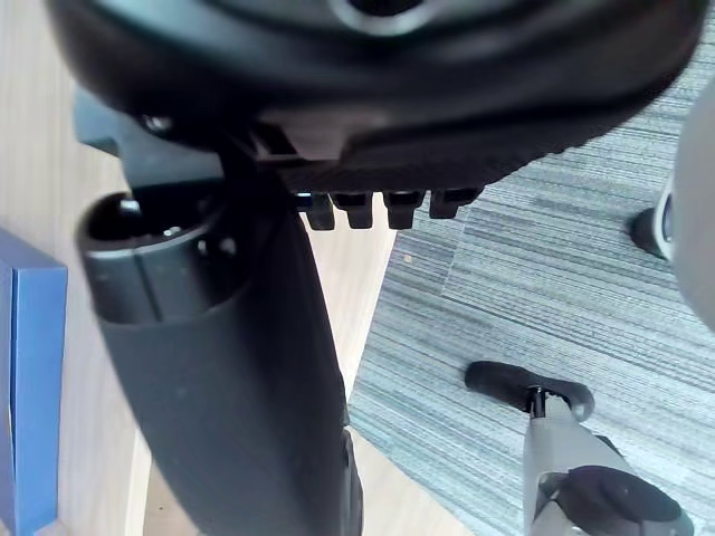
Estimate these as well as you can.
How far is point column 298, row 455 from where the picture was taken?
=> 6.5 cm, roughly.
Find the distance between point column 495, row 72 and the camera.
=> Roughly 4.3 cm from the viewpoint.
What is the Euclidean distance between point column 637, row 296 and point column 631, row 342?
=> Roughly 6.7 cm.
closest to cam between point column 631, row 342 and point column 568, row 515?
=> The nearer one is point column 568, row 515.
Checking: how far is point column 486, row 211 from point column 568, row 515?
=> I get 41.9 cm.
What distance is point column 637, row 296 from the camera at?
=> Depth: 48.0 cm.
